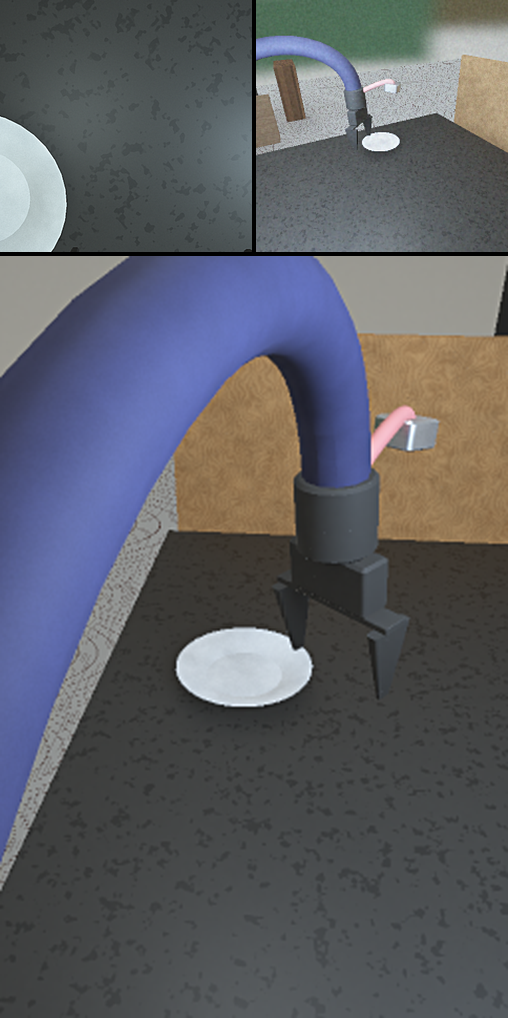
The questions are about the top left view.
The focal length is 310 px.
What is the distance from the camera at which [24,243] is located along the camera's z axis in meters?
0.252

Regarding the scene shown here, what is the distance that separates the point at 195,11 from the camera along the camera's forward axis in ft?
0.828

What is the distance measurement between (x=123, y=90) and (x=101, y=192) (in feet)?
0.292

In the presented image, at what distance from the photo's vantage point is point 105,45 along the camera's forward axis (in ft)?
0.822

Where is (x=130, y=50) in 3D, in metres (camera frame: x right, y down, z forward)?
(0.004, -0.061, 0.252)

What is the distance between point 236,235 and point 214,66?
0.492 ft

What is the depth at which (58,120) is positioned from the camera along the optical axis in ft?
0.835

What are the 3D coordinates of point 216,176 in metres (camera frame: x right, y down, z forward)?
(0.078, 0.044, 0.267)

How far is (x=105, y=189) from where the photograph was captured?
0.263m

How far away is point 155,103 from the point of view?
0.258 meters

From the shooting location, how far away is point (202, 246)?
27.3 cm

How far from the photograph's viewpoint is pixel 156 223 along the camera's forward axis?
268mm

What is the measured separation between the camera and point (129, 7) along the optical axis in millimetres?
249

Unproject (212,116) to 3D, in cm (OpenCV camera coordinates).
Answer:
(7.4, -0.8, 26.2)

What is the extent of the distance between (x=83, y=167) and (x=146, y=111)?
0.233ft
